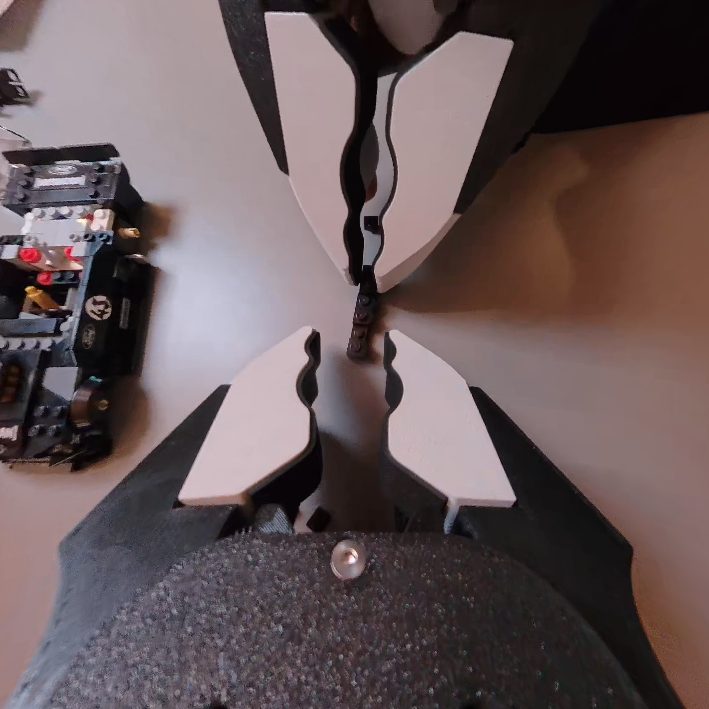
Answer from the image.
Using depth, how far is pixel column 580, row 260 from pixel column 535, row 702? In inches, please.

around 7.0 inches

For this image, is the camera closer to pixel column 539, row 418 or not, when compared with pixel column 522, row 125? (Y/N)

N

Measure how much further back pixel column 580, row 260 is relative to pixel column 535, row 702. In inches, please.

around 4.7 inches

